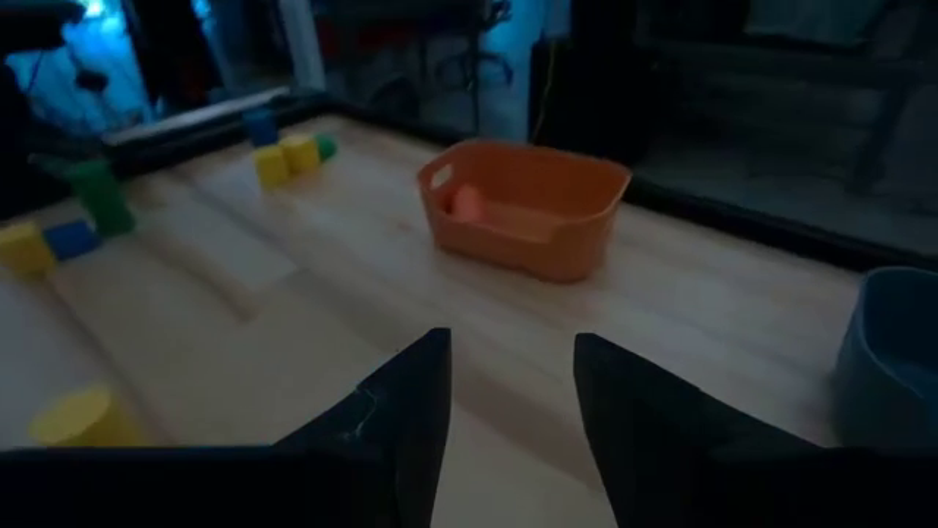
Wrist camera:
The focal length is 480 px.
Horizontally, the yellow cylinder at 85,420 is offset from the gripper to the left.
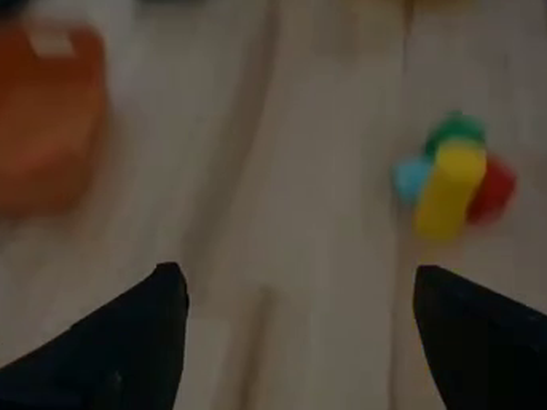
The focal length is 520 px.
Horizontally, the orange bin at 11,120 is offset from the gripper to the left.
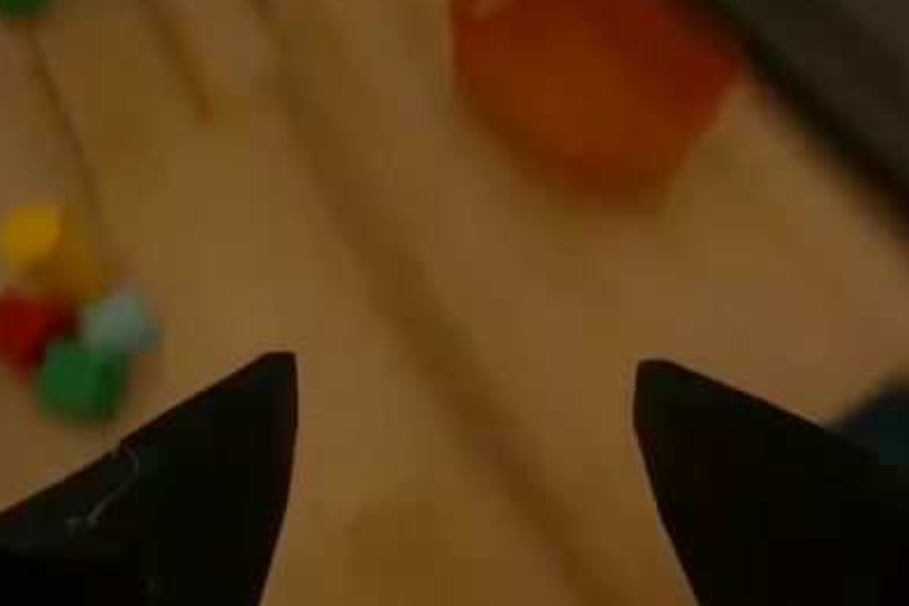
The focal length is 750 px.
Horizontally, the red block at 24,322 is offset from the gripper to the left.
